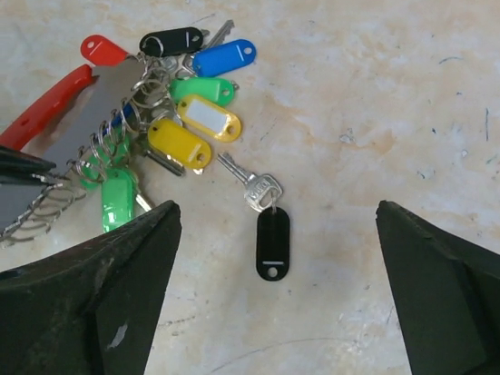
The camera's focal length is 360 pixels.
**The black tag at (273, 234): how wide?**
Roughly 0.8 inches

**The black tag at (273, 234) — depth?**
Roughly 9.3 inches

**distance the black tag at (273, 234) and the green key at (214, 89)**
Roughly 4.4 inches

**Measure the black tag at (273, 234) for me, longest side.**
Roughly 1.8 inches

